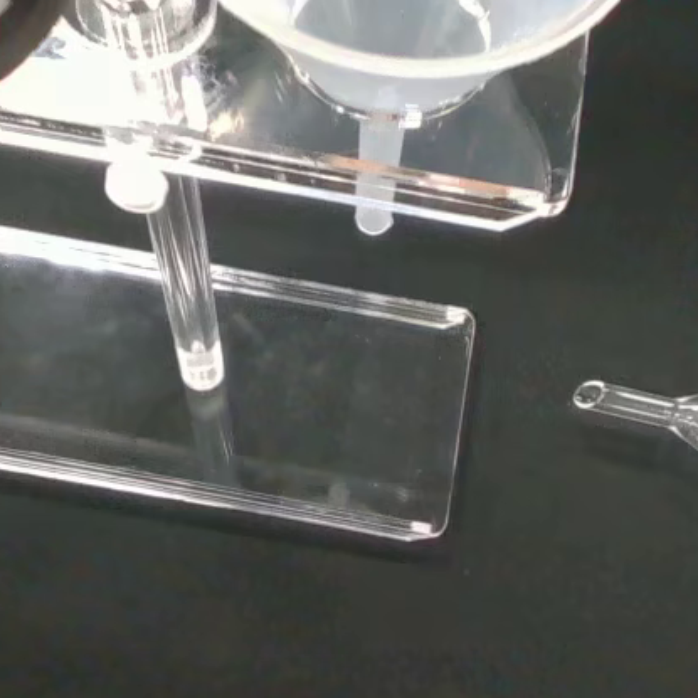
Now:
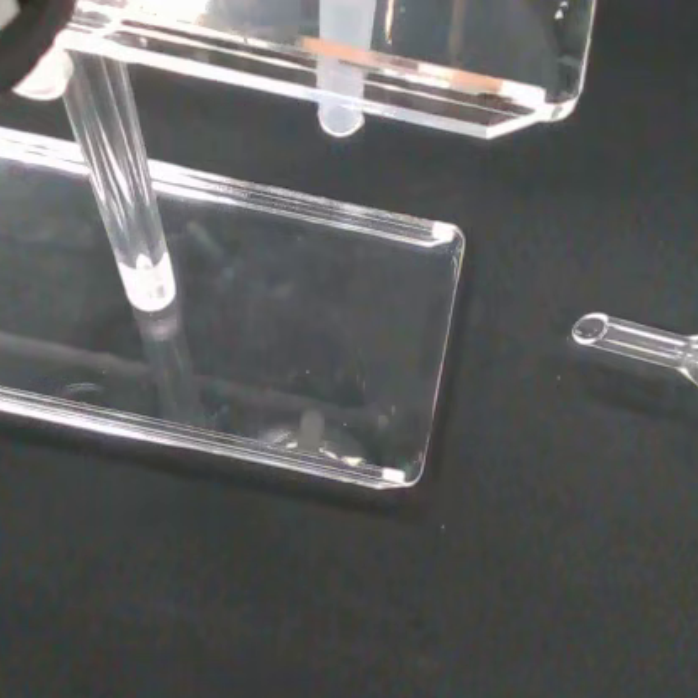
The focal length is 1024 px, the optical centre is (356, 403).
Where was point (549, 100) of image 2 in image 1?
[546, 200]
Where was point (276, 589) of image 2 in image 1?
[321, 632]
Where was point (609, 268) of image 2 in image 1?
[602, 341]
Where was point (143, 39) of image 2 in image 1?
[232, 165]
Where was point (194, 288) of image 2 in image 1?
[238, 369]
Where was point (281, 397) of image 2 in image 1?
[318, 462]
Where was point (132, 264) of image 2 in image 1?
[188, 349]
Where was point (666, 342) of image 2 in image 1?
[657, 404]
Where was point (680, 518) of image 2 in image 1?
[678, 559]
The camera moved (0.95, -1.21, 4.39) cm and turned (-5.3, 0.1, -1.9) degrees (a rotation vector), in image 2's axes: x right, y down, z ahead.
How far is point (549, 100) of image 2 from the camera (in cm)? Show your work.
Match in image 1: (546, 200)
Lens distortion: small
Without the rotation = (546, 200) rotated by (5.3, -0.1, 1.9) degrees = (557, 106)
Disparity in x = 557 − 549 = 8 px, too small to triangulate
Depth by eye ≈ 16.1 cm
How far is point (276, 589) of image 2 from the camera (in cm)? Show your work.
Match in image 1: (321, 632)
Lens distortion: small
Without the rotation = (321, 632) rotated by (5.3, -0.1, 1.9) degrees = (314, 533)
Disparity in y = 533 − 589 = -56 px
Pixels from centre = 533 − 403 = 130 px
Depth = (focal length × move down − pixels from centre × move ahead) / disparity = (1024 × (-1.21) − 130 × 4.39) / (-56) = (-1239.04 − 570.7) / (-56) = -1809.74 / (-56) = 32.3 cm
